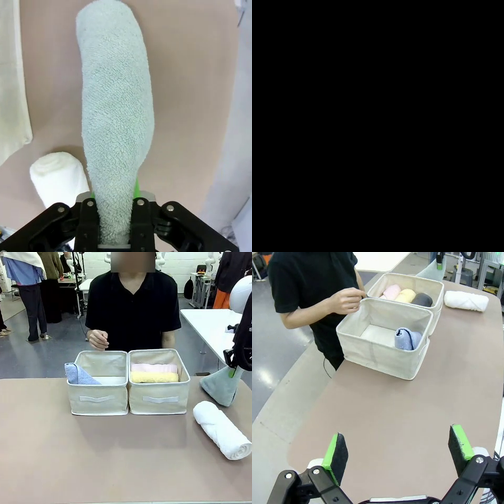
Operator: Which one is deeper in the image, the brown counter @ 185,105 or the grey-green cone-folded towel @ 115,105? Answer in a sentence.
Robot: Of the grey-green cone-folded towel @ 115,105 and the brown counter @ 185,105, the one farther from the camera is the brown counter.
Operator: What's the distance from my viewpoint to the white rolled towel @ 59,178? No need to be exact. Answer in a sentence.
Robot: Relative to the camera, the white rolled towel @ 59,178 sits at a depth of 258 millimetres.
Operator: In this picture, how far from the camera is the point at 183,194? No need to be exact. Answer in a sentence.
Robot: Measured from the camera, the point at 183,194 is 341 millimetres away.
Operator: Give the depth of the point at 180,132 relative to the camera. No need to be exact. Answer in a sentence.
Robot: From the viewpoint of this photo, the point at 180,132 is 289 millimetres away.
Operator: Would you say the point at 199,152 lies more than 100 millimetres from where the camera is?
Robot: yes
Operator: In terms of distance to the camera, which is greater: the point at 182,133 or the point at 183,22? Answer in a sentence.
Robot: Of the point at 182,133 and the point at 183,22, the camera is farther from the point at 182,133.
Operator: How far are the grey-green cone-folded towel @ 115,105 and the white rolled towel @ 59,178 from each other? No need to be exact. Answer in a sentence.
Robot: The distance from the grey-green cone-folded towel @ 115,105 to the white rolled towel @ 59,178 is 184 millimetres.
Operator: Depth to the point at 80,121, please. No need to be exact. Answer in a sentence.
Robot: The z-distance from the camera to the point at 80,121 is 292 millimetres.
